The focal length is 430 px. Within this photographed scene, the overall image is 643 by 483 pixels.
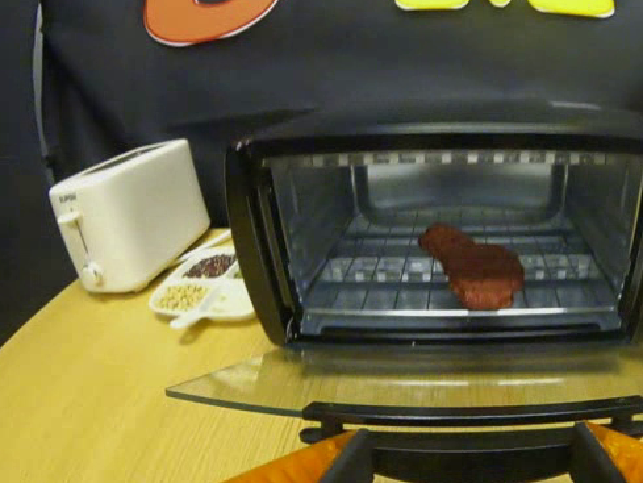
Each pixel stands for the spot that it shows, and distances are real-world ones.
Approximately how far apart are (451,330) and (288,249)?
13.3cm

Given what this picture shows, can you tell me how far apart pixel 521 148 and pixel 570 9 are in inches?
18.13

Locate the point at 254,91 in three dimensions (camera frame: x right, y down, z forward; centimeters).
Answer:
(-11.8, -25.3, 60.7)

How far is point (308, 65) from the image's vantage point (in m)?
0.574

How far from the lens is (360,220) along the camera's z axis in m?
0.461

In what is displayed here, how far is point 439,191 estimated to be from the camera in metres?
0.459

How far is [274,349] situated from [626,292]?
28.9 centimetres

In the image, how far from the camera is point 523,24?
18.59 inches

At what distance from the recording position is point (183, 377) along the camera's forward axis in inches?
13.34

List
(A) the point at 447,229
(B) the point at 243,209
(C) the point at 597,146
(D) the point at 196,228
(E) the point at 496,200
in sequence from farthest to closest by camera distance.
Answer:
(D) the point at 196,228 > (E) the point at 496,200 > (A) the point at 447,229 > (B) the point at 243,209 > (C) the point at 597,146

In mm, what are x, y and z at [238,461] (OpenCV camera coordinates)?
(-70, 160, 246)

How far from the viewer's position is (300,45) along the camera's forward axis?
56.6cm

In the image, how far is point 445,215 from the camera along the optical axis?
44.2 centimetres

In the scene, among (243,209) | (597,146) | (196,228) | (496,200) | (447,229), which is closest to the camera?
(597,146)

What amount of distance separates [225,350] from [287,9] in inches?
20.79

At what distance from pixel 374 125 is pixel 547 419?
7.56 inches

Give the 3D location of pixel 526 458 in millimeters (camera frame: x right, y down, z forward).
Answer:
(63, 85, 112)

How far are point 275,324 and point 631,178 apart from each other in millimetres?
279

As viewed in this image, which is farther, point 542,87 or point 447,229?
point 542,87

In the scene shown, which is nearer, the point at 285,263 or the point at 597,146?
the point at 597,146

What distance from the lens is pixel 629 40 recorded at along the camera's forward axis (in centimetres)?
42.7

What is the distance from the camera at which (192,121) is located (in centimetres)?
64.6

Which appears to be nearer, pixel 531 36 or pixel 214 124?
pixel 531 36
